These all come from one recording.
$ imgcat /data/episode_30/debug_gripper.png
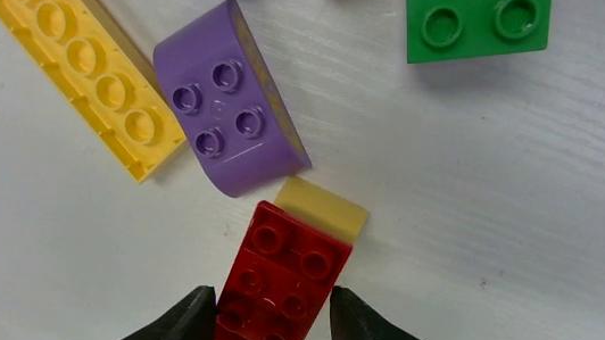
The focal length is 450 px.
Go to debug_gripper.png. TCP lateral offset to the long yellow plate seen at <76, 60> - Left 7.2 centimetres
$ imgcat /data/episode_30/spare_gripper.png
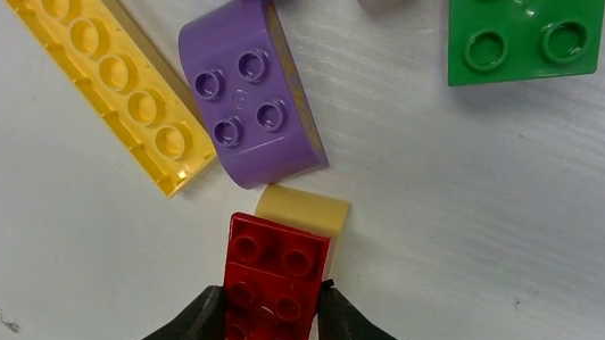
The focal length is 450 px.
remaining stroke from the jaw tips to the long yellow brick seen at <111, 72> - 7.0 centimetres
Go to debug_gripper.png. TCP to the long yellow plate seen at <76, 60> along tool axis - 7.2 centimetres
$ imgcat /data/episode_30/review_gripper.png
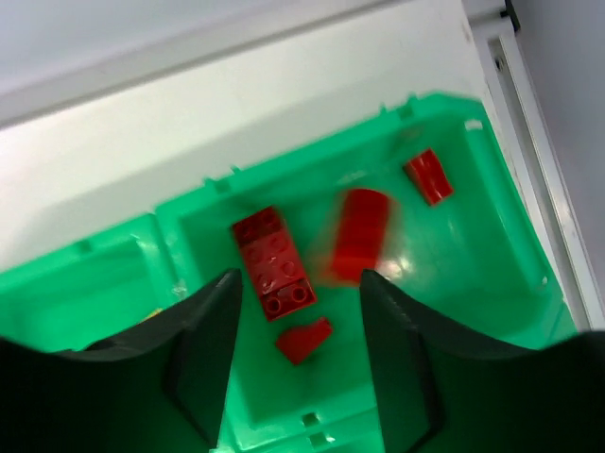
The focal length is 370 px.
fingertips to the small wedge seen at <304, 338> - 8.9 centimetres
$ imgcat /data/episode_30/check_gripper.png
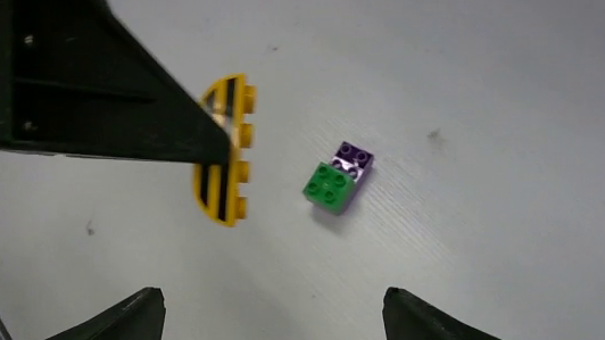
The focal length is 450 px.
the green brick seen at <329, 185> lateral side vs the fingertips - Right
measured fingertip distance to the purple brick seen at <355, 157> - 26.6 centimetres
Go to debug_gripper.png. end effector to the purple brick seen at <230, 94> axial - 4.5 centimetres
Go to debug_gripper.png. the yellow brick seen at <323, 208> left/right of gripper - Right
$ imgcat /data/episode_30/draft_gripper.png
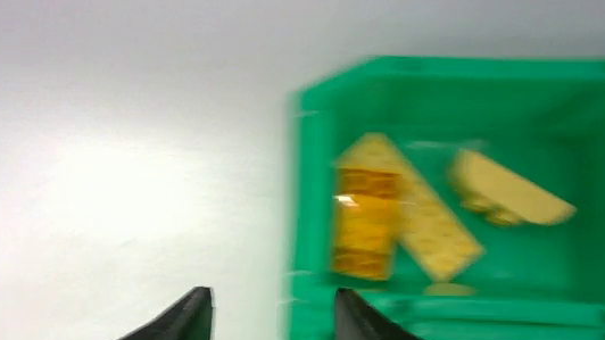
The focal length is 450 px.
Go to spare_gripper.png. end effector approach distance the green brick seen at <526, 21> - 1.9 centimetres
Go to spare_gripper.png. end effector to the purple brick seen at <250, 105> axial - 4.2 centimetres
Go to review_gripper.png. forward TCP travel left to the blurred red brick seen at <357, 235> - 5.5 centimetres
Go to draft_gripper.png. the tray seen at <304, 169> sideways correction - Right 1.7 centimetres
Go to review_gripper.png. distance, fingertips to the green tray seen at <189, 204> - 6.3 centimetres
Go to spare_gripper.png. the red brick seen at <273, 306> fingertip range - 0.6 centimetres
